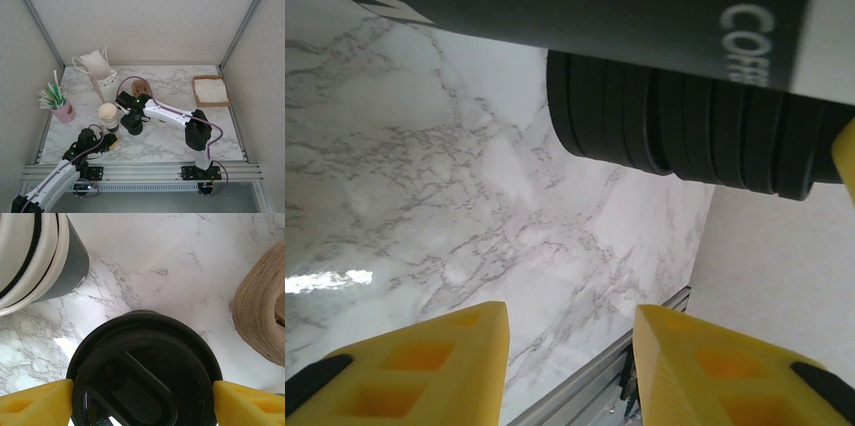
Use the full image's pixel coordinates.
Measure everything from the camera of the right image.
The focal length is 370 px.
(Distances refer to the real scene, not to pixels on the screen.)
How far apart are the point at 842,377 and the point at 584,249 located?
2.310 ft

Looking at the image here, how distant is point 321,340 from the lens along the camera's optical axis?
9.8 centimetres

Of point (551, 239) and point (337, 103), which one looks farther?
point (551, 239)

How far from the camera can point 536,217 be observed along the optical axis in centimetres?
17.7

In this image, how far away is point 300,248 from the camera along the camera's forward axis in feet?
0.29

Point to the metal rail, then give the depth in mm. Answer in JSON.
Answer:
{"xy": [580, 396], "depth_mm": 316}

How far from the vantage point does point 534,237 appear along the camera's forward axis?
0.18 m

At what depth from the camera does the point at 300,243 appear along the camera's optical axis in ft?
0.29

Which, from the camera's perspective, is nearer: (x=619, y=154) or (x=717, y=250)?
(x=619, y=154)

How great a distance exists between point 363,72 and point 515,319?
0.433 feet

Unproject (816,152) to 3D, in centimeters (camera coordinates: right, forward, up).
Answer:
(8.2, 12.1, 2.0)

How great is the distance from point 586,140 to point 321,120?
10.5 centimetres

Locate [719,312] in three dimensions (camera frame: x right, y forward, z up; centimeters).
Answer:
(31.1, 76.6, -20.7)

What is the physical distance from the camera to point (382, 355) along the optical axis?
66 millimetres

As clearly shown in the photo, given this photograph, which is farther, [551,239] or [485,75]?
[551,239]

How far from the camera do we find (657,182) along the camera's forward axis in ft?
1.13

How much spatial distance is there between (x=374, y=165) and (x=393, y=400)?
0.206ft

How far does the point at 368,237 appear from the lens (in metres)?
0.10
